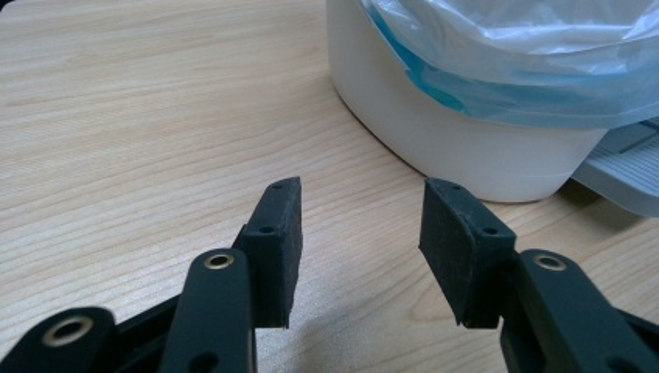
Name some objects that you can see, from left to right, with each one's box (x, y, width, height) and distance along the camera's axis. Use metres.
- white trash bin: [326, 0, 280, 202], 0.141 m
- clear plastic bag: [362, 0, 297, 127], 0.093 m
- gray plastic tray: [572, 118, 87, 100], 0.137 m

